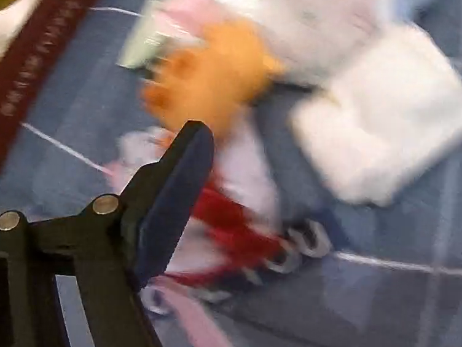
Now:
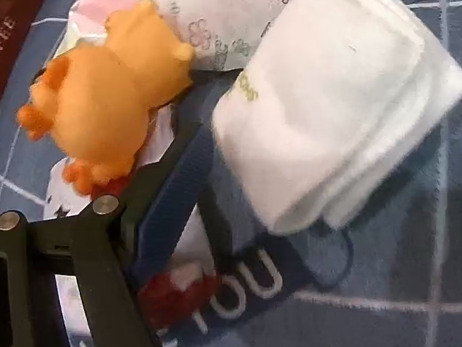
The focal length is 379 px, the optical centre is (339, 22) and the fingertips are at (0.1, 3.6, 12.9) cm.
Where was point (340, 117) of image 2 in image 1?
[402, 127]
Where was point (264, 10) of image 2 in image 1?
[341, 46]
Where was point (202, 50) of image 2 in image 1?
[286, 68]
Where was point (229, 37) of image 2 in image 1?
[310, 62]
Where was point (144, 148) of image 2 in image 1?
[228, 136]
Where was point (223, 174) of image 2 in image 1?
[296, 160]
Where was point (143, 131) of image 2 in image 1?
[227, 122]
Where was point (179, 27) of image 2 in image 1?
[271, 47]
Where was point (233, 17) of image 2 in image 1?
[315, 47]
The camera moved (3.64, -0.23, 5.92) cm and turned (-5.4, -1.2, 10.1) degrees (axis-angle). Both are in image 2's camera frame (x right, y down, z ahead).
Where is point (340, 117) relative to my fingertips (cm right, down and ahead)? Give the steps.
Match in image 1: (402, 127)
Lens distortion: small
Without the rotation = (402, 127) rotated by (5.4, 1.2, -10.1) degrees = (423, 77)
Disparity in x = 423 − 340 = 83 px
Pixels from centre = 423 − 339 = 84 px
Depth = (focal length × move right − pixels from centre × move ahead) / disparity = (379 × 3.64 − 84 × 5.92) / 83 = (1379.56 − 497.28) / 83 = 882.28 / 83 = 10.6 cm
Right of the camera = (x − centre x) × depth / focal length = (340 − 339) × 10.6 / 379 = 0.0 cm
Down from the camera = (y − centre y) × depth / focal length = (117 − 22) × 10.6 / 379 = 2.7 cm
Offset = (right, down, depth) − fingertips = (0.0, 2.7, 10.6) − (0.1, 3.6, 12.9) = (-0.1, -0.9, -2.3) cm
Between the fingers? maybe
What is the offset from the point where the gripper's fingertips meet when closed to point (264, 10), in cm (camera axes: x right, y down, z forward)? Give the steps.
Match in image 1: (341, 46)
Lens distortion: small
Without the rotation = (341, 46) rotated by (5.4, 1.2, -10.1) degrees = (350, 9)
Disparity in x = 350 − 264 = 86 px
Pixels from centre = 350 − 339 = 11 px
Depth = (focal length × move right − pixels from centre × move ahead) / disparity = (379 × 3.64 − 11 × 5.92) / 86 = (1379.56 − 65.12) / 86 = 1314.44 / 86 = 15.3 cm
Right of the camera = (x − centre x) × depth / focal length = (264 − 339) × 15.3 / 379 = -3.0 cm
Down from the camera = (y − centre y) × depth / focal length = (10 − 22) × 15.3 / 379 = -0.5 cm
Offset = (right, down, depth) − fingertips = (-3.0, -0.5, 15.3) − (0.1, 3.6, 12.9) = (-3.1, -4.1, 2.4) cm
Between the fingers? no
